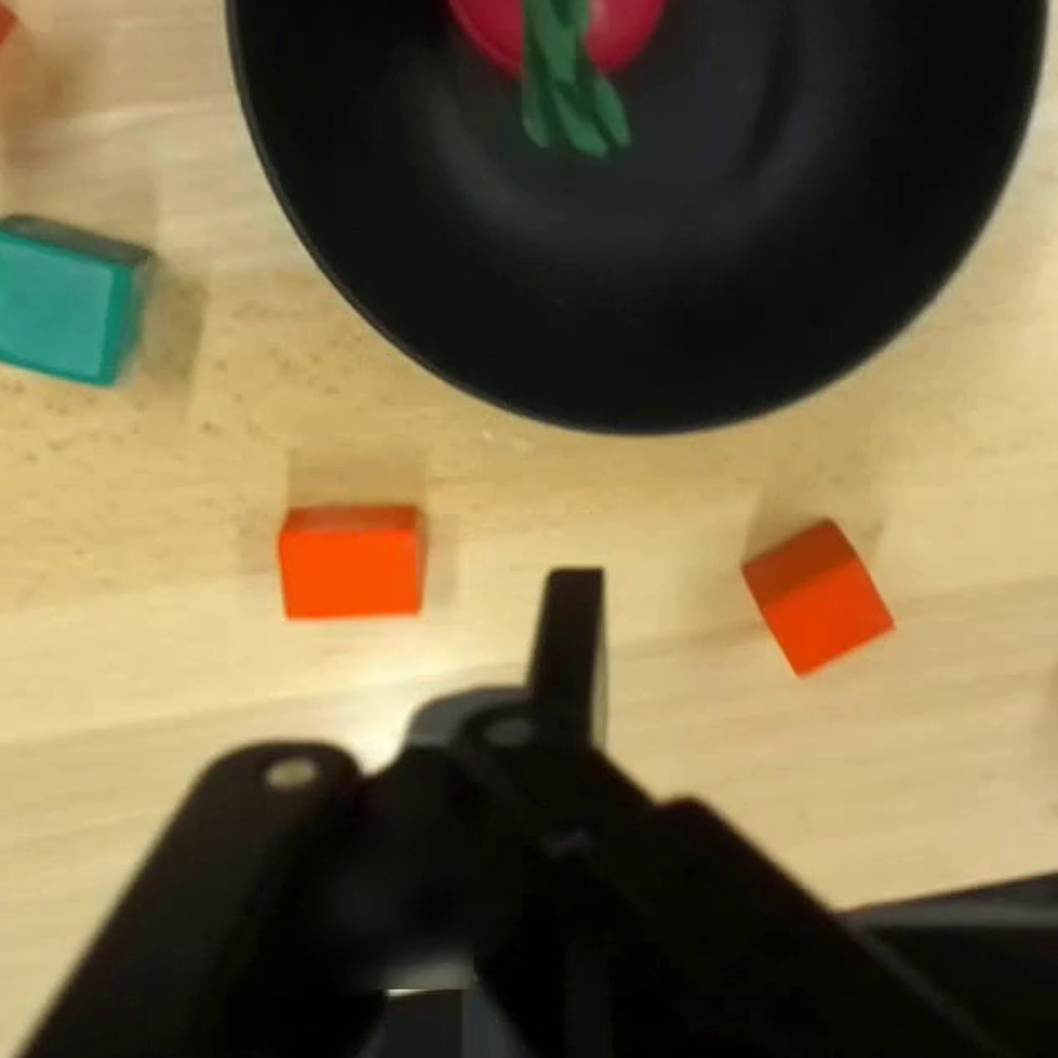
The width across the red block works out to 0.032 m.
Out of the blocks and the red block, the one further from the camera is the red block.
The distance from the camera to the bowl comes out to 0.325 m.
